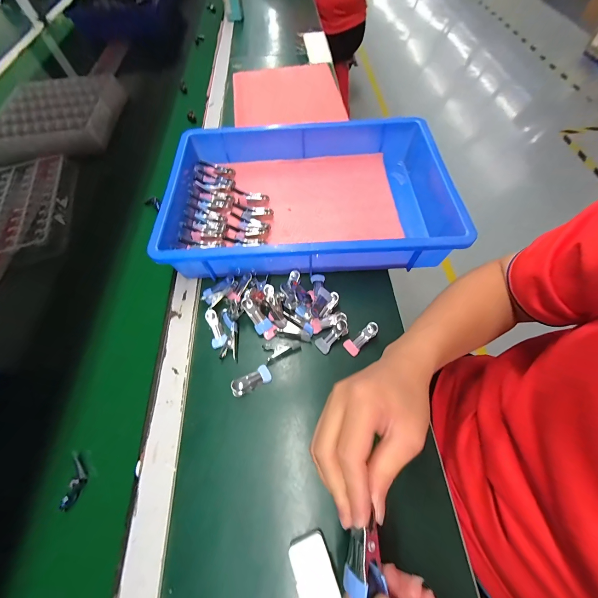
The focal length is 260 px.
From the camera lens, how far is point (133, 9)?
2.661 ft

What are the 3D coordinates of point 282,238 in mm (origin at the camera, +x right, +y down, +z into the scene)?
(-28, -102, 433)

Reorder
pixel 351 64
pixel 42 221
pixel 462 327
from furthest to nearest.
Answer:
pixel 351 64
pixel 42 221
pixel 462 327

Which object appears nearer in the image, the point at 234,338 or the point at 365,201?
the point at 234,338

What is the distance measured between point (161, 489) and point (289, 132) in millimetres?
568

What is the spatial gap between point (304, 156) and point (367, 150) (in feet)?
0.392

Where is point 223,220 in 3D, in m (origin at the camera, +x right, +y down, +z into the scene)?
(-0.127, -0.132, 0.437)

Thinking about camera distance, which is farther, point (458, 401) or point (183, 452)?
point (458, 401)

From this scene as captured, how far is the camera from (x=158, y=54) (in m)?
0.915

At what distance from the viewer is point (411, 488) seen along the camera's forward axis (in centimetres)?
28.0

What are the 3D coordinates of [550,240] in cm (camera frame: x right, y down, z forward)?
(24.7, -5.7, 25.5)

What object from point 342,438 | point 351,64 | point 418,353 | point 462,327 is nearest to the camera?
point 342,438

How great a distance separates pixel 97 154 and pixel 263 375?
63.2 cm

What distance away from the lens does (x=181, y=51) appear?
955 millimetres

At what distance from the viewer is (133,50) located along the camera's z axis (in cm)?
89.5

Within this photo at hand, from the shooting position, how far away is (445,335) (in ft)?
0.868

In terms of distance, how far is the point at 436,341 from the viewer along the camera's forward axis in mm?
258

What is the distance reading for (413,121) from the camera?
0.457 meters

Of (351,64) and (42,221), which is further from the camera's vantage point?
(351,64)

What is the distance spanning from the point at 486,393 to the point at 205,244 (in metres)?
0.455

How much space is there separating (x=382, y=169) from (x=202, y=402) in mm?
502

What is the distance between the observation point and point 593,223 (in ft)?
0.698

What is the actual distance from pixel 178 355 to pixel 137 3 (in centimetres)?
114.8
